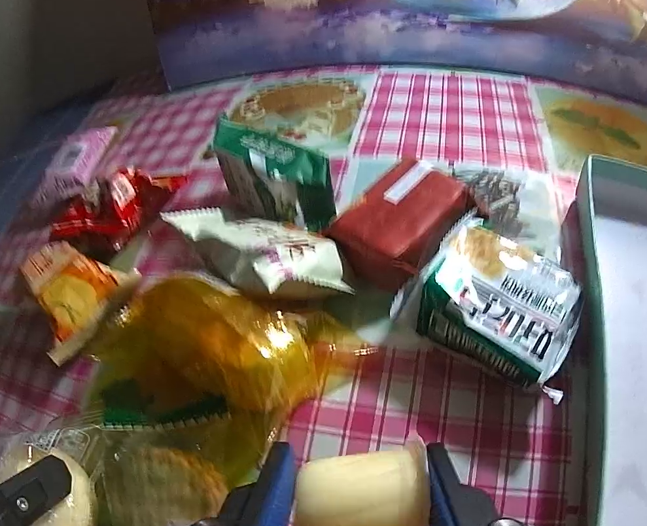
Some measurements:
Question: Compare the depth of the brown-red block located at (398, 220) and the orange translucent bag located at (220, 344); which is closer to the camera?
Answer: The orange translucent bag is nearer.

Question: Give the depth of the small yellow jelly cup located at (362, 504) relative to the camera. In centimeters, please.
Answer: Somewhere near 8.1 cm.

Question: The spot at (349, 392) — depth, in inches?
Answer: Around 6.4 in.

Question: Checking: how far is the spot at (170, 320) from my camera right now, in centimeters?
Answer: 15.7 cm.

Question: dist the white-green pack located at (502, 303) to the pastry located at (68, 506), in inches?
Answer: I'd say 7.8 in.

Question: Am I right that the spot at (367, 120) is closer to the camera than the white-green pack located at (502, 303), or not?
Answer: Nope.

